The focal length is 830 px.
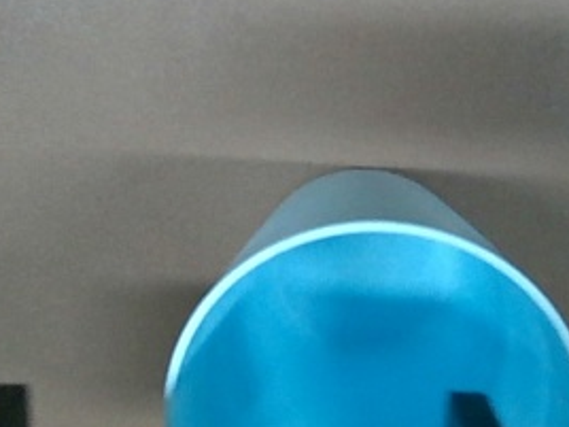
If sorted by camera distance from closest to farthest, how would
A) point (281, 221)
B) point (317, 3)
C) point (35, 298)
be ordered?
point (281, 221)
point (317, 3)
point (35, 298)

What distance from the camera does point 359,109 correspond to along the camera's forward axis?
0.217 m

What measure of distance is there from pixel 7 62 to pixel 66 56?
0.65 inches

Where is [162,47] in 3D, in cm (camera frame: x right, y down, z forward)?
(-3.2, -4.4, 21.5)

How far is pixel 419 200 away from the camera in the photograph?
0.194 m

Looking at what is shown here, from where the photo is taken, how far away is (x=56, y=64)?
0.714 ft

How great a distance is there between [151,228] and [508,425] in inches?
4.14

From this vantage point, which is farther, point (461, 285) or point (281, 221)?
point (461, 285)

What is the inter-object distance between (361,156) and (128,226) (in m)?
0.067

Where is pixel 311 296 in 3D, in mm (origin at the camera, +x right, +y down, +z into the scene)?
(7, 22, 231)

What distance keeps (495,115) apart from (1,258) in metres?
0.142

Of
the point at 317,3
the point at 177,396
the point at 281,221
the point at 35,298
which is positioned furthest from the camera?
the point at 35,298

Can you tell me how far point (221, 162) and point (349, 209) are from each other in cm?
6.6

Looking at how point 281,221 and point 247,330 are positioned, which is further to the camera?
point 247,330

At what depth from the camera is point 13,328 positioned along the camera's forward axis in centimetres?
24.1

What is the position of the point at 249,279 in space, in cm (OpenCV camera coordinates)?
(-1.0, 1.7, 22.8)

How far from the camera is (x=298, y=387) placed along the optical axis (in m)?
0.220

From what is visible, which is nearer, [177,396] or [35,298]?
[177,396]

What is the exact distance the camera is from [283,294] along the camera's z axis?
23.1cm

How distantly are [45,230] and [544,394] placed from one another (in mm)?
137

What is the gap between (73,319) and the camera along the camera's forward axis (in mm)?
239

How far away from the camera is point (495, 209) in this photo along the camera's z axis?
22.2 cm

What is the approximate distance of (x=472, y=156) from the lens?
0.218 m
